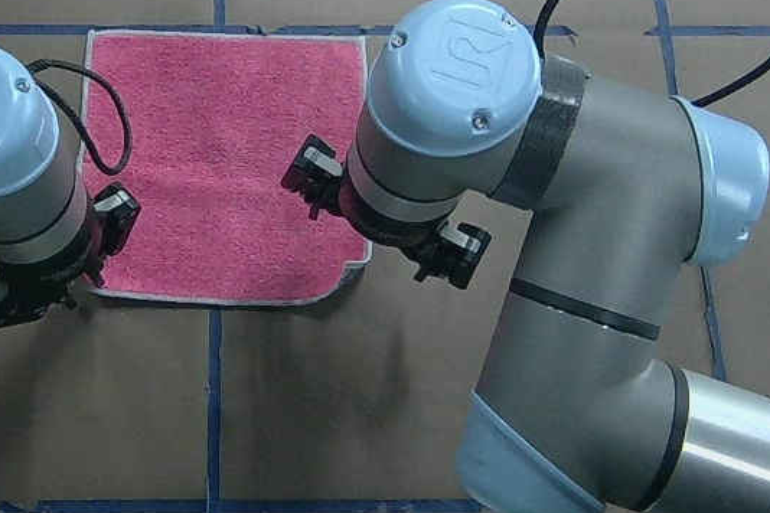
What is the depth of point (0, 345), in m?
0.80
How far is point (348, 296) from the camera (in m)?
0.81
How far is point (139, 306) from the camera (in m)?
0.81
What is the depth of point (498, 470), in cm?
48.6
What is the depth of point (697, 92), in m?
0.88
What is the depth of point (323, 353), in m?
0.80
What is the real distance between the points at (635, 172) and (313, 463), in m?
0.39
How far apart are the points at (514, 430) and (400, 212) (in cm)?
15.3
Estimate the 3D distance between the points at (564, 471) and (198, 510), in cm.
35.6
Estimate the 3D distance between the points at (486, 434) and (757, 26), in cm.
58.5
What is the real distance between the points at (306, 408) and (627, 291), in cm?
35.8
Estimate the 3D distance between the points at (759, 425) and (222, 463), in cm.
40.4
